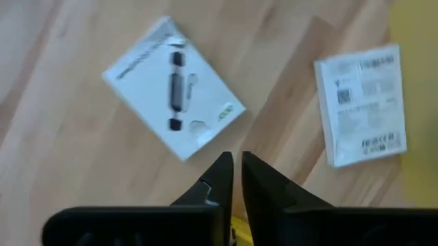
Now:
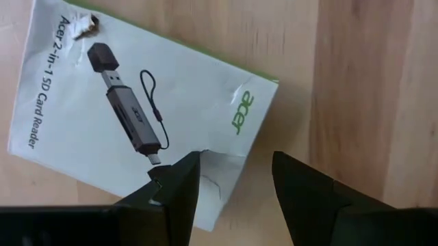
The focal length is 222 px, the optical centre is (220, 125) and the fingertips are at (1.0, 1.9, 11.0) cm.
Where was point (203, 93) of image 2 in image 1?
[213, 96]
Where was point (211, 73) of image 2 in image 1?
[220, 91]
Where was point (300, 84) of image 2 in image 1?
[253, 112]
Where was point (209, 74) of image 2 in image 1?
[220, 89]
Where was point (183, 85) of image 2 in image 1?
[206, 89]
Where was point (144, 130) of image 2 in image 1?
[179, 98]
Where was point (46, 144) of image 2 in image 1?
[127, 82]
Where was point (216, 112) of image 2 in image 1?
[214, 107]
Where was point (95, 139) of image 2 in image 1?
[153, 91]
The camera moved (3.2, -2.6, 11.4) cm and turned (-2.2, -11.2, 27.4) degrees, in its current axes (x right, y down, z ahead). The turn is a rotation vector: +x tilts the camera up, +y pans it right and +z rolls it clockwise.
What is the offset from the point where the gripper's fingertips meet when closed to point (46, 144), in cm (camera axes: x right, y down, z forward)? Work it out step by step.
Same point in image 1: (127, 82)
Lens distortion: small
With the camera's turn undone = (127, 82) rotated by (2.2, 11.2, -27.4) degrees = (163, 112)
Shift in x = 163 - 46 = 117 px
Pixels from centre = 163 - 220 = -57 px
Depth = (focal length · move right - pixels from centre · move ahead) / shift = (222 · 3.2 - (-57) · 11.4) / 117 = (710.4 - (-649.8)) / 117 = 1360.2 / 117 = 11.6 cm
Right of the camera = (x - centre x) · depth / focal length = (46 - 220) · 11.6 / 222 = -9.1 cm
Down from the camera = (y - centre y) · depth / focal length = (144 - 125) · 11.6 / 222 = 1.0 cm
Offset = (right, down, depth) - fingertips = (-9.1, 1.0, 11.6) - (1.0, 1.9, 11.0) = (-10.1, -0.9, 0.6) cm
Is that point where the fingertips would close? no
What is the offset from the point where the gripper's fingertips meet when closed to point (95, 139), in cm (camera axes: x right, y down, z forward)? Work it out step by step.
Same point in image 1: (153, 91)
Lens distortion: small
With the camera's turn undone = (153, 91) rotated by (2.2, 11.2, -27.4) degrees = (187, 108)
Shift in x = 187 - 95 = 92 px
Pixels from centre = 187 - 220 = -33 px
Depth = (focal length · move right - pixels from centre · move ahead) / shift = (222 · 3.2 - (-33) · 11.4) / 92 = (710.4 - (-376.2)) / 92 = 1086.6 / 92 = 11.8 cm
Right of the camera = (x - centre x) · depth / focal length = (95 - 220) · 11.8 / 222 = -6.6 cm
Down from the camera = (y - centre y) · depth / focal length = (139 - 125) · 11.8 / 222 = 0.7 cm
Offset = (right, down, depth) - fingertips = (-6.6, 0.7, 11.8) - (1.0, 1.9, 11.0) = (-7.6, -1.2, 0.8) cm
Is that point where the fingertips would close? no
